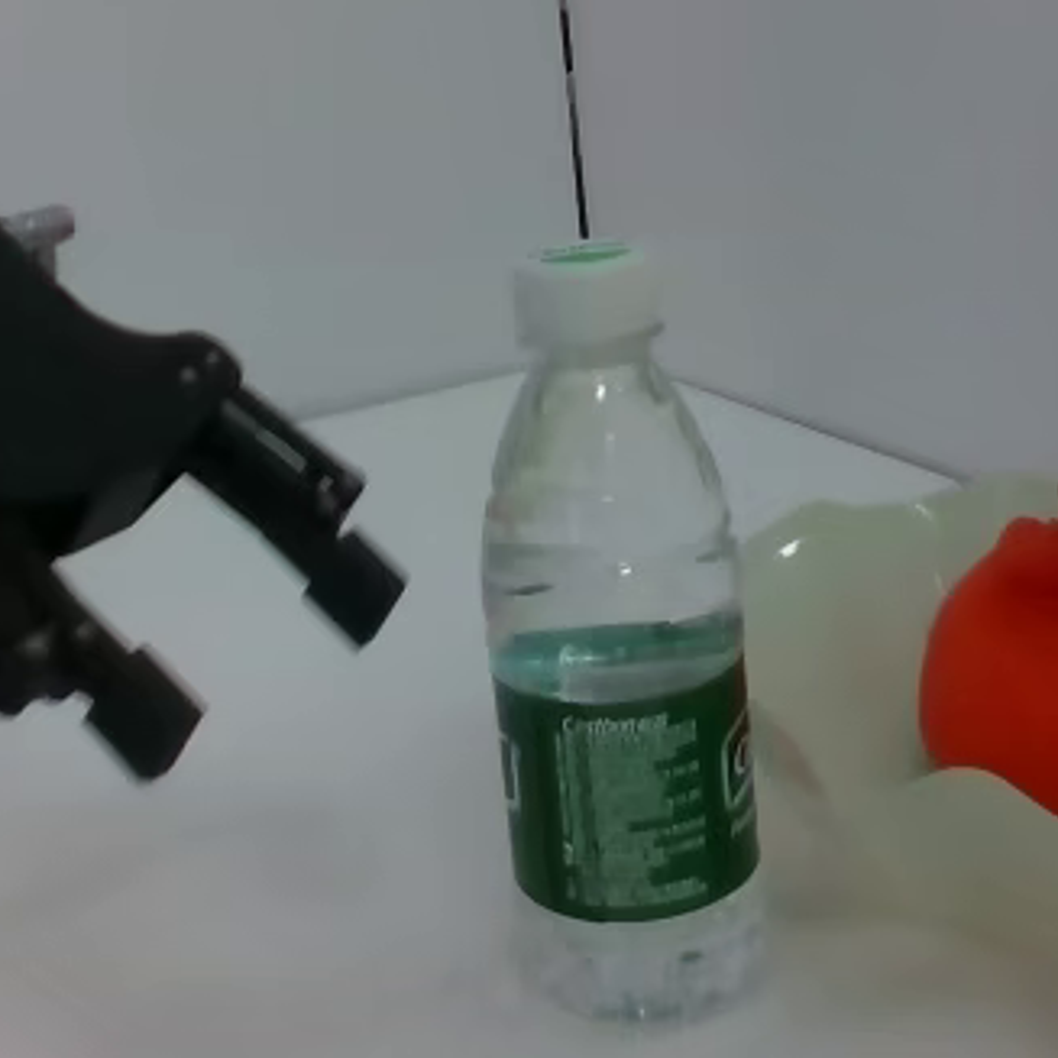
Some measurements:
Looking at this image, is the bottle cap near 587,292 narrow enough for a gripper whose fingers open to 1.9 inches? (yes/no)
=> Yes.
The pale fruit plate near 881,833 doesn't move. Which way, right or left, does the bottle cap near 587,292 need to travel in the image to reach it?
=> Right.
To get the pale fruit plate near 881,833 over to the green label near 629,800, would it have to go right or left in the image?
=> Left.
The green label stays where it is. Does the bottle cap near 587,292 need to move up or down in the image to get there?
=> Down.
